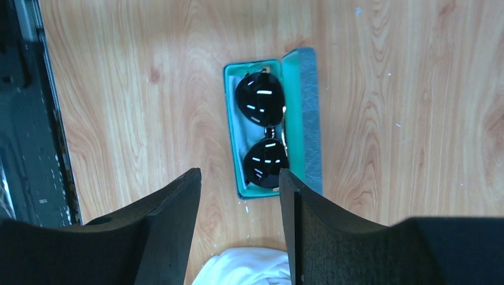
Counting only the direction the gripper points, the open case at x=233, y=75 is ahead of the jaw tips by 162 mm.
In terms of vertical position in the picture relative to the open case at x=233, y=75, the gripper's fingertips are further down.
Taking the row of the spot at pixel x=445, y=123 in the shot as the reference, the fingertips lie below it.
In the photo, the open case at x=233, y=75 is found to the left of the gripper.
